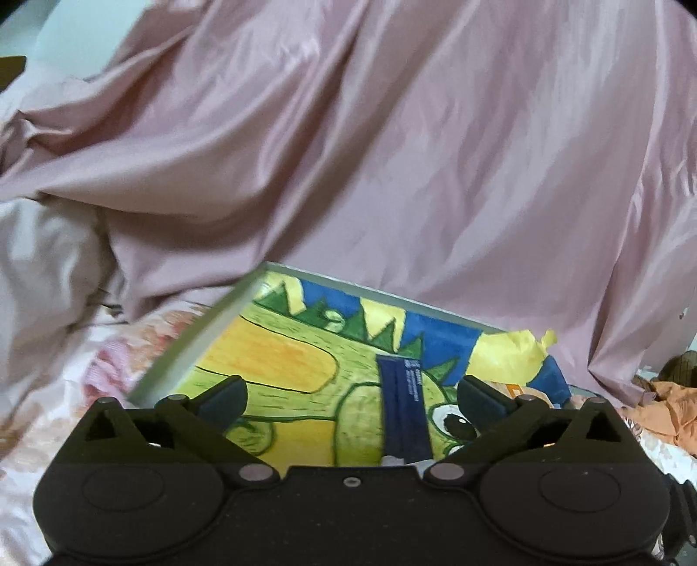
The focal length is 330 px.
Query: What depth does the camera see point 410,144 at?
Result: 418 mm.
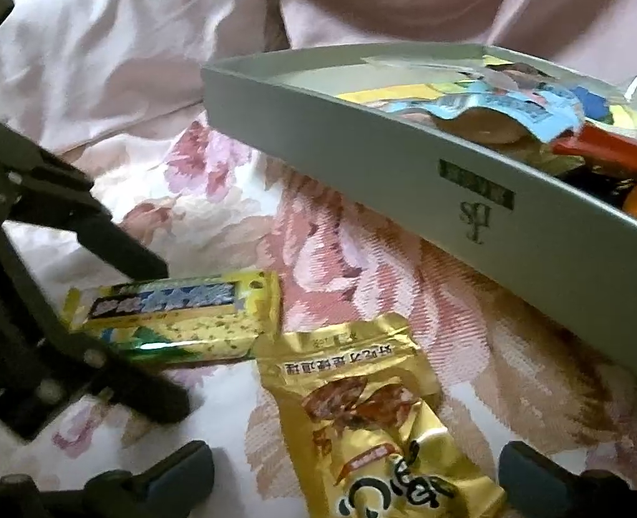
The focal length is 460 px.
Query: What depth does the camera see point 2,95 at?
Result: 283 mm.
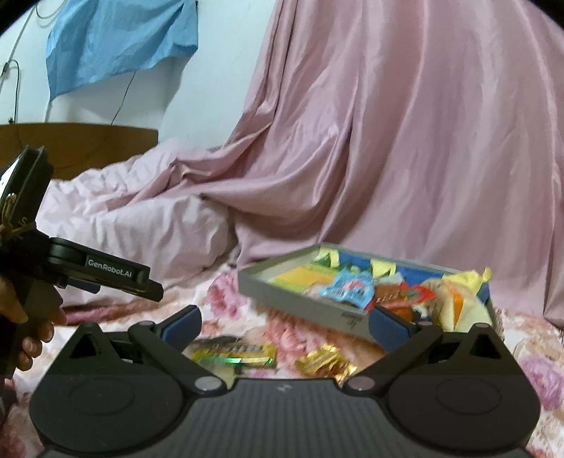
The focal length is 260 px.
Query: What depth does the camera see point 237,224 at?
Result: 557 mm.
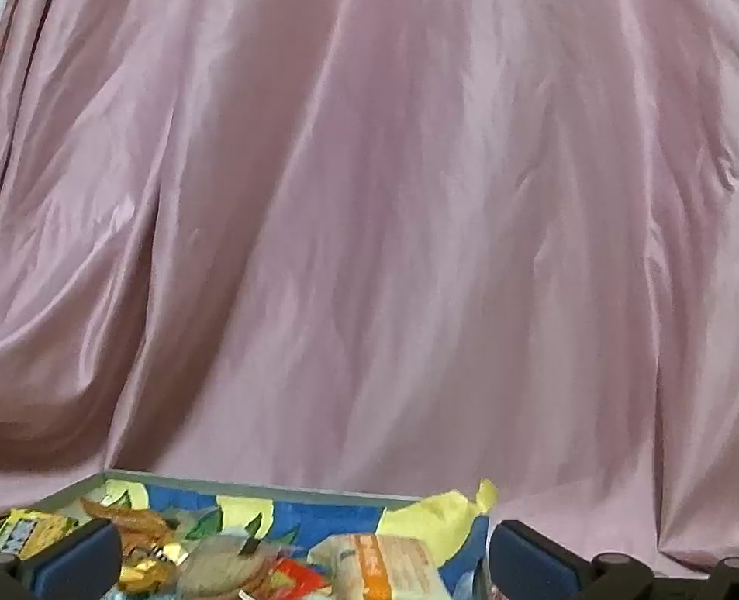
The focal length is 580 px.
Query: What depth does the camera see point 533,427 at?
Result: 568 mm.
